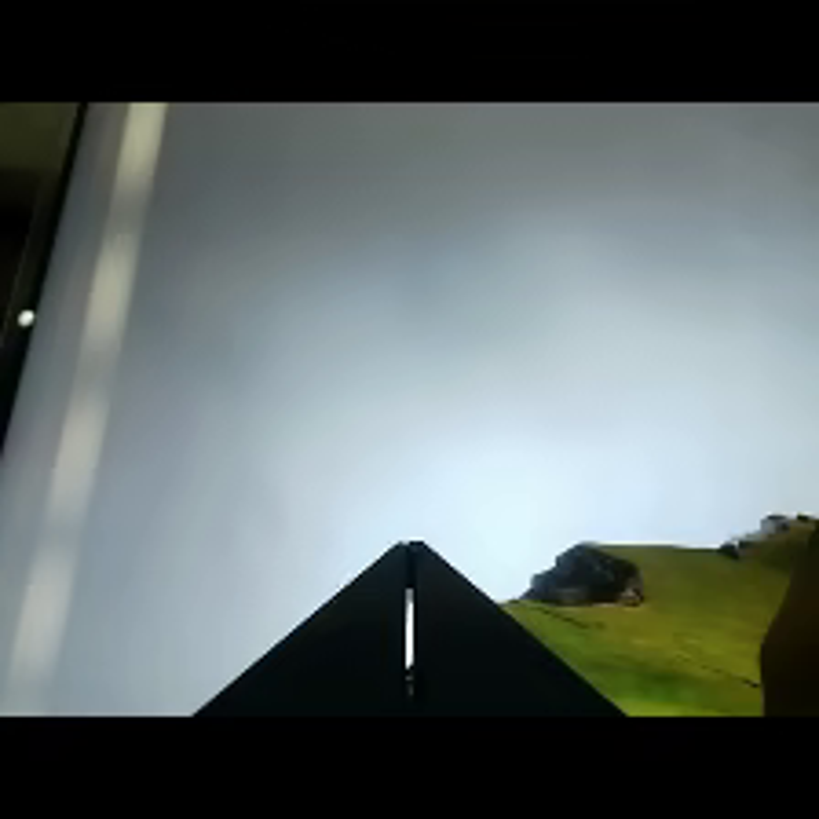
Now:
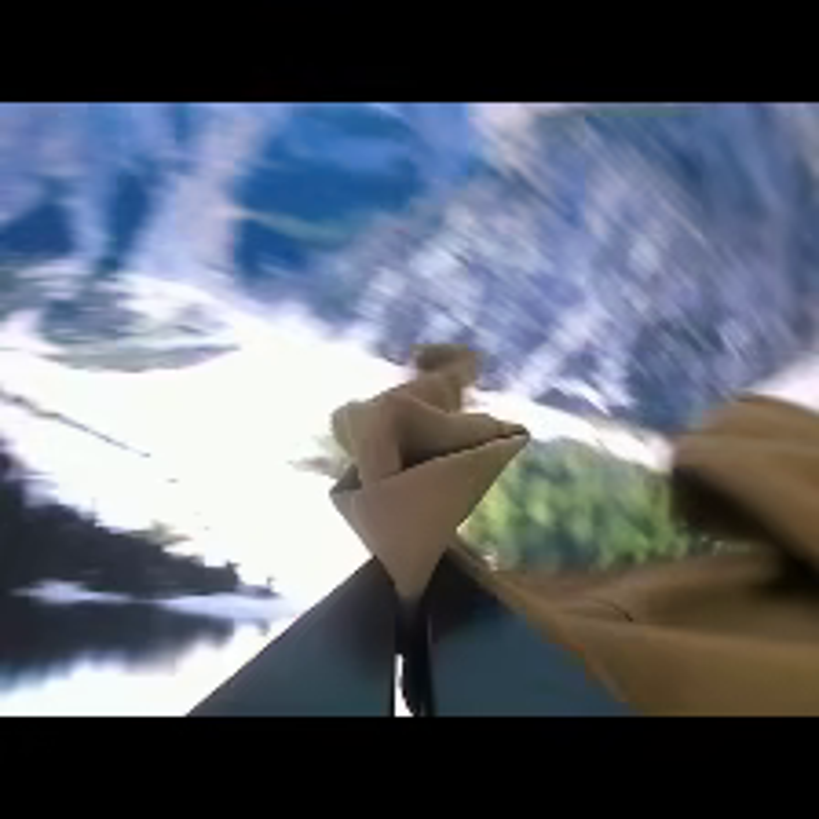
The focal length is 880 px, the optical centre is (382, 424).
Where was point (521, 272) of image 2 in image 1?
out of view
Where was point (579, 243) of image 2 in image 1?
out of view
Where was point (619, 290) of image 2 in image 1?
out of view
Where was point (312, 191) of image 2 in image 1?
out of view
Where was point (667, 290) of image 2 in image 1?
out of view
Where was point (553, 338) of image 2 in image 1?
out of view
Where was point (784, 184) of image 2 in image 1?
out of view
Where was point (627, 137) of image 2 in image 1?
out of view
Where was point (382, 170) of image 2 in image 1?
out of view
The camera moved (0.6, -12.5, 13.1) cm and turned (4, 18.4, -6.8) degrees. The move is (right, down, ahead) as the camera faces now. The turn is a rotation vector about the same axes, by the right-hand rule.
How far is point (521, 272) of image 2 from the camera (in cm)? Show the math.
Same point in image 1: out of view, so can't triangulate
Estimated depth ~ 53.8 cm
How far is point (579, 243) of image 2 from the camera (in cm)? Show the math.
Same point in image 1: out of view, so can't triangulate
Estimated depth ~ 54.6 cm
